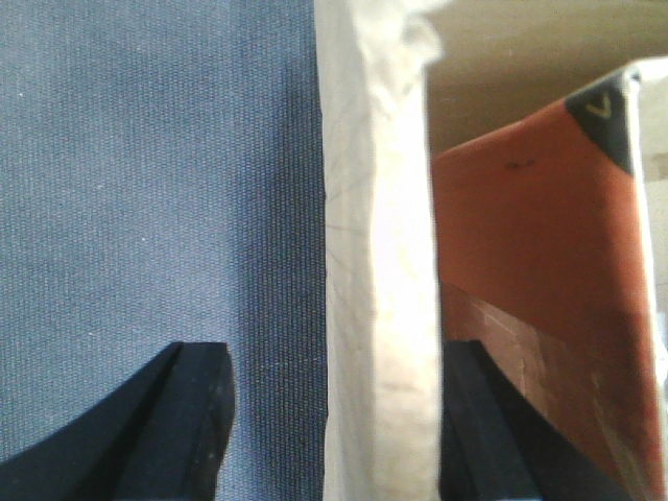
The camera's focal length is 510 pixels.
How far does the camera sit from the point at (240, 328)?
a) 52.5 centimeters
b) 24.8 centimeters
b)
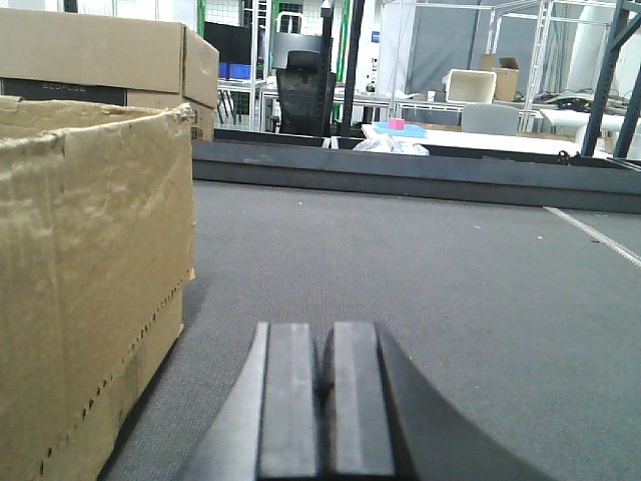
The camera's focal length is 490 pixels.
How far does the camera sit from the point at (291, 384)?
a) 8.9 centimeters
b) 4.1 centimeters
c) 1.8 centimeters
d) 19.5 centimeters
a)
